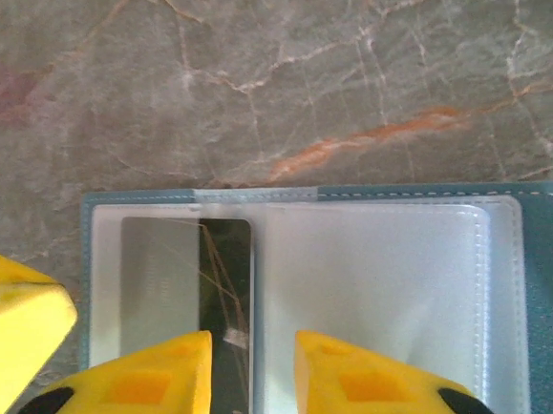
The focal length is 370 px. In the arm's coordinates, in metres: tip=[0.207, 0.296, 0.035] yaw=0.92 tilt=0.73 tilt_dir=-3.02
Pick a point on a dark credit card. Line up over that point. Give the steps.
Dark credit card: at (226, 250)
Where the gripper would land: (283, 333)
Error right in the picture ≈ -0.020 m
Error up in the picture ≈ 0.023 m
Picture right, in the arm's axes = (cos(yaw), sin(yaw)) = (cos(0.92), sin(0.92)) = (0.606, 0.796)
Picture up, in the arm's axes = (-sin(yaw), cos(yaw)) = (-0.796, 0.606)
Move = error right * picture right + error up * picture up = -0.020 * (0.606, 0.796) + 0.023 * (-0.796, 0.606) = (-0.030, -0.002) m
Goal = tip + move = (0.207, 0.296) + (-0.030, -0.002) = (0.177, 0.294) m
Length of the move = sqrt((-0.030)^2 + (-0.002)^2) = 0.030 m
Lined up before the move (within 0.02 m)? 0.030 >= 0.02, so no
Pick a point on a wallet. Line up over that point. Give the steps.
Wallet: at (431, 276)
Where the gripper would land: (283, 333)
Error right in the picture ≈ 0.039 m
Error up in the picture ≈ 0.018 m
Picture right, in the arm's axes = (cos(yaw), sin(yaw)) = (cos(0.92), sin(0.92)) = (0.606, 0.796)
Picture up, in the arm's axes = (-sin(yaw), cos(yaw)) = (-0.796, 0.606)
Move = error right * picture right + error up * picture up = 0.039 * (0.606, 0.796) + 0.018 * (-0.796, 0.606) = (0.009, 0.042) m
Goal = tip + move = (0.207, 0.296) + (0.009, 0.042) = (0.216, 0.338) m
Length of the move = sqrt(0.009^2 + 0.042^2) = 0.043 m
Lined up before the move (within 0.02 m)? 0.043 >= 0.02, so no
